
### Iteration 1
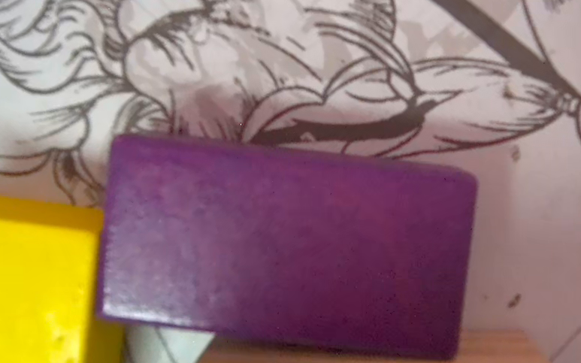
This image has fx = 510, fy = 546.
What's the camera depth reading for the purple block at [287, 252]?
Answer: Roughly 3.3 in.
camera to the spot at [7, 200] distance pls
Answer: Roughly 4.0 in.
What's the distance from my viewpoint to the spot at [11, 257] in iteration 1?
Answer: Roughly 3.6 in.

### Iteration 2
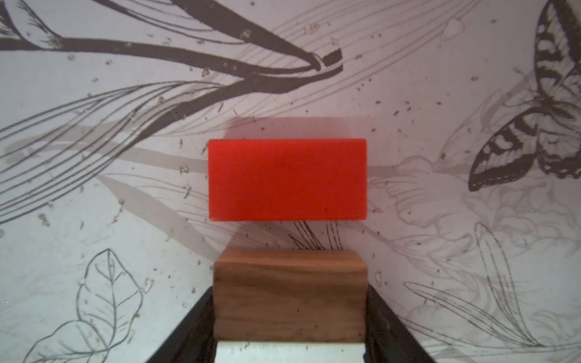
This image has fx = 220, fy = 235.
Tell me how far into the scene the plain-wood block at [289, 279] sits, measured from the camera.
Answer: Roughly 3.3 in.
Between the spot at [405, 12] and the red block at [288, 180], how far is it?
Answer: Roughly 3.5 in.

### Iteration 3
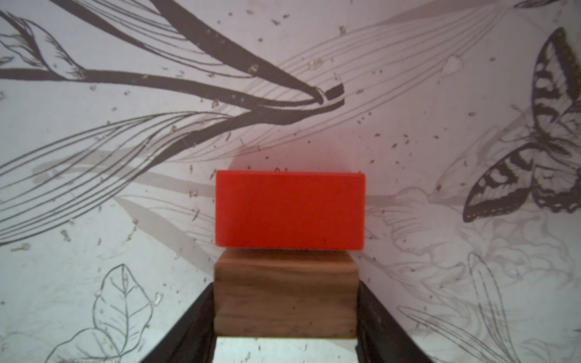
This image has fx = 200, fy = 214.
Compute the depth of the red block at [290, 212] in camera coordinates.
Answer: Roughly 3.3 in.
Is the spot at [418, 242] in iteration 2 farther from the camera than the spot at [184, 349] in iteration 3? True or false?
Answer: True.
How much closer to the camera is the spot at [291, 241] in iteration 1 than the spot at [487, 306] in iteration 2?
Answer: 0.8 in.

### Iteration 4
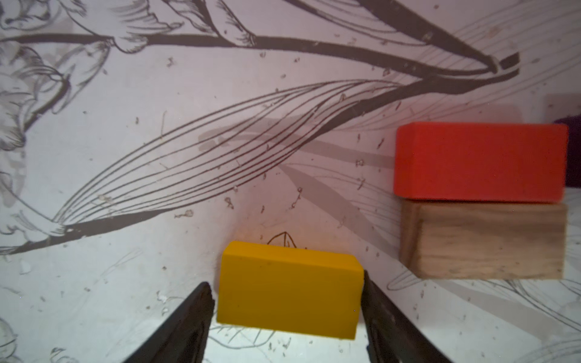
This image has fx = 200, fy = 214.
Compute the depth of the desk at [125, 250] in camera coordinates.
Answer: Roughly 4.1 in.
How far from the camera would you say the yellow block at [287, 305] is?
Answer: Roughly 3.4 in.

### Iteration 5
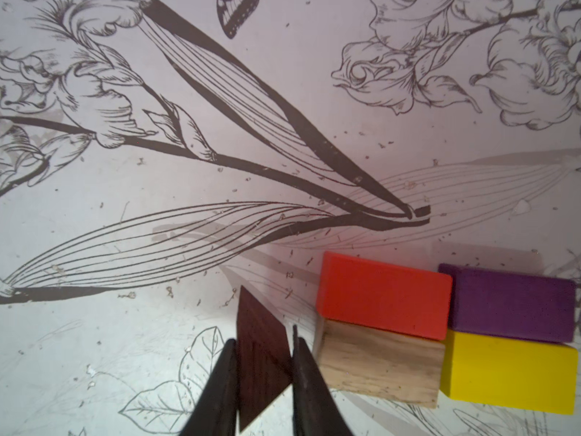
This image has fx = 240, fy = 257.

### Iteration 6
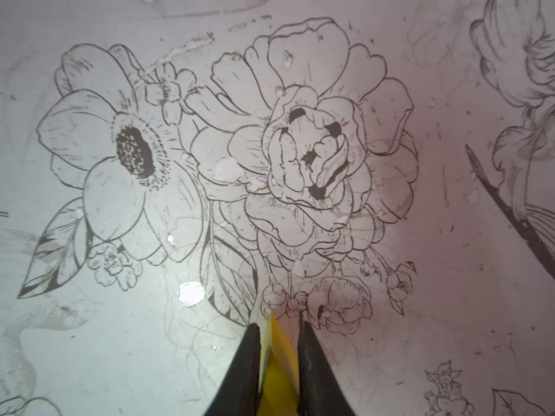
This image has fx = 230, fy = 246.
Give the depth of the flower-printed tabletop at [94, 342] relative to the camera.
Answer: Roughly 4.4 in.
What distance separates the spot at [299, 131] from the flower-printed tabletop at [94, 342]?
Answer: Roughly 5.3 in.
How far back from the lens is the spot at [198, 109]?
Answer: Roughly 4.2 in.
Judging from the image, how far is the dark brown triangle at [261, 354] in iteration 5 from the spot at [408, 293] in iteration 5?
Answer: Roughly 3.2 in.
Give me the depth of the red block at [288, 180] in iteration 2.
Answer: Roughly 3.2 in.
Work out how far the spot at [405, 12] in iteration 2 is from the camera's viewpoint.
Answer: Roughly 3.7 in.
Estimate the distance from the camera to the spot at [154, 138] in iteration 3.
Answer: Roughly 3.8 in.
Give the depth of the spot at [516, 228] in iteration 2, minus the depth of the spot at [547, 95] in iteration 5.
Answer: -2.1 in.
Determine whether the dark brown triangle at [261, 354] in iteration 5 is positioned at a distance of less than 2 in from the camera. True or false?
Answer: False.
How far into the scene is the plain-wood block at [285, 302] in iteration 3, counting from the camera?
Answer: Roughly 3.2 in.
